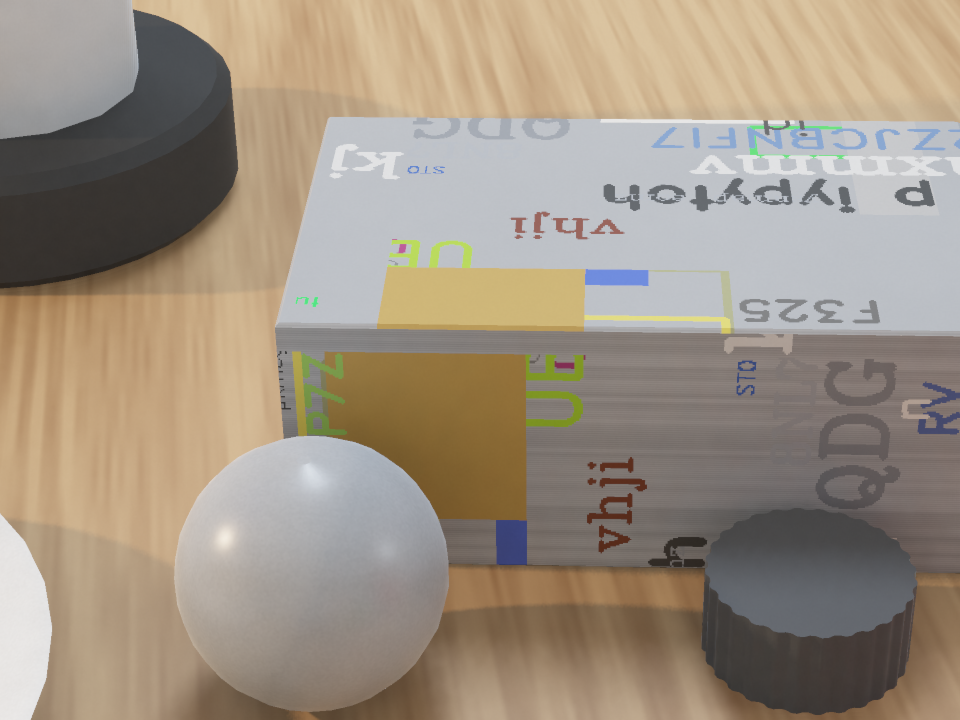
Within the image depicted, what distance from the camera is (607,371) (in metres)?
0.461

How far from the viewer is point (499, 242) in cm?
48.8

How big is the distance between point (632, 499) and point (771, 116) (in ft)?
0.795

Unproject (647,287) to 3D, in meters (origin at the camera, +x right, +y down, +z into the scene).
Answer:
(0.037, -0.016, 0.470)

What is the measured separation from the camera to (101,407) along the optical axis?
0.550 m

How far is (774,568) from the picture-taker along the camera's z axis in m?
0.456

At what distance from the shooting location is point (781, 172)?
0.515 meters

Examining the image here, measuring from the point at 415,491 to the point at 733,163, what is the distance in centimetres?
13.3

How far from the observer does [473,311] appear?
462mm

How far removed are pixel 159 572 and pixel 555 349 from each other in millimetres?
108

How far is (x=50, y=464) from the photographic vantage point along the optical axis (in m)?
0.529

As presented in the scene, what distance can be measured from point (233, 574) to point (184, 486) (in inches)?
4.09

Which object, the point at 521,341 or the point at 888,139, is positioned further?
the point at 888,139

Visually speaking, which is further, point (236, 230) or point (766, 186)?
point (236, 230)

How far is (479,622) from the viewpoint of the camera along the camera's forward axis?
1.557 feet

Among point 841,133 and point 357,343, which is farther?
point 841,133

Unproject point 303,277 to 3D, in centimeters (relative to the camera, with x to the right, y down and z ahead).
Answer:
(-3.9, -1.8, 47.6)
